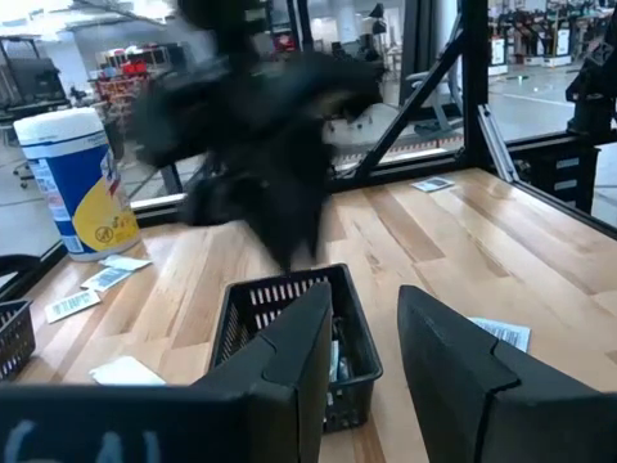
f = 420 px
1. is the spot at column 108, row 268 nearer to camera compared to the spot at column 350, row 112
No.
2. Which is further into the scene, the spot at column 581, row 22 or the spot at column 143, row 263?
The spot at column 581, row 22.
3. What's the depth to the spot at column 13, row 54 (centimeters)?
Approximately 382.1 cm.
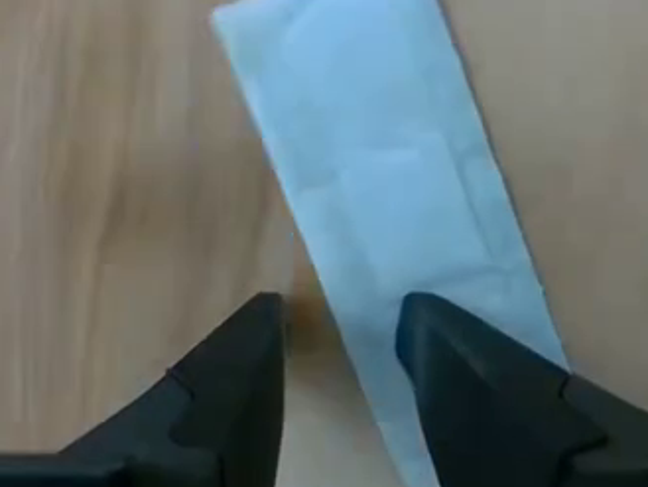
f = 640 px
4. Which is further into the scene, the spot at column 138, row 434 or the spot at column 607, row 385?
The spot at column 607, row 385.
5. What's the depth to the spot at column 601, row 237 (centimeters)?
Approximately 7.7 cm.
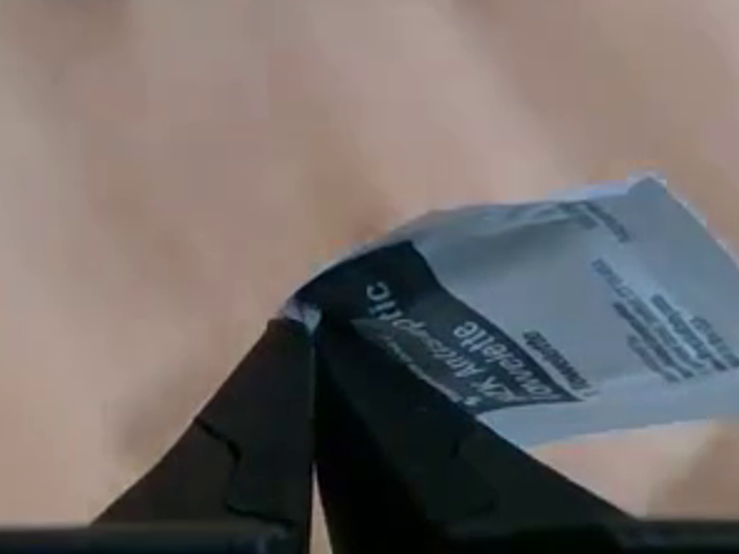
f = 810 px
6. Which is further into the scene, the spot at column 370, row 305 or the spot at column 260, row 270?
The spot at column 260, row 270.
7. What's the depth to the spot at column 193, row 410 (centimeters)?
Approximately 22.2 cm.
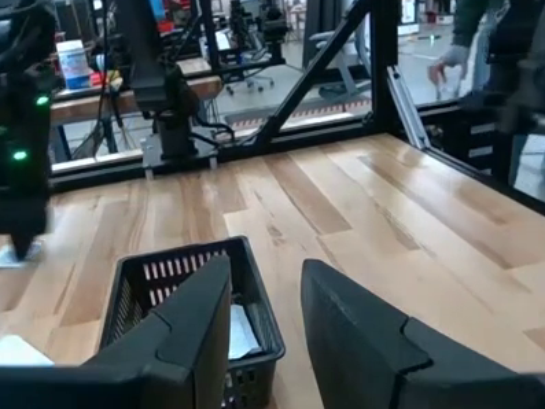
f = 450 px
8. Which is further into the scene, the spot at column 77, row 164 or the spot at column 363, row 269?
The spot at column 77, row 164.
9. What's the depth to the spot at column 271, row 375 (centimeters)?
Approximately 27.1 cm.
